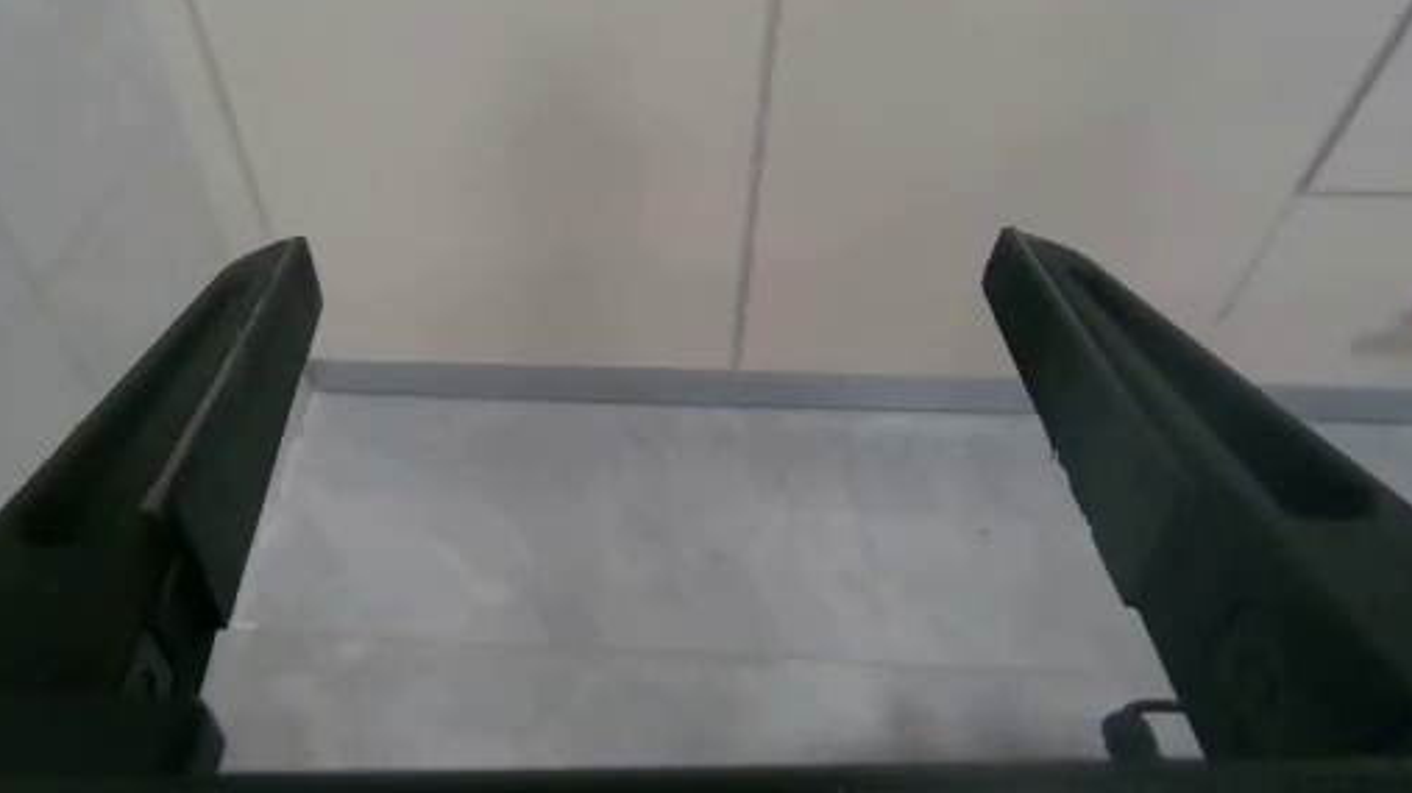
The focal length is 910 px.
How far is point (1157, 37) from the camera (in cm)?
59.5
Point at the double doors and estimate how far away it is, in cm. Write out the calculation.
Location: (536, 43)
Opposite edges: (224, 83), (1352, 83)
Apparent size = 1352 - 224 = 1128 px
Actual size ≈ 78.5 cm
Depth = focal length · actual size / apparent size = 910 · 78.5 / 1128 = 63.3 cm
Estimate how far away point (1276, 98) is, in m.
0.619
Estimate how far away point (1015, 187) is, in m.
0.682
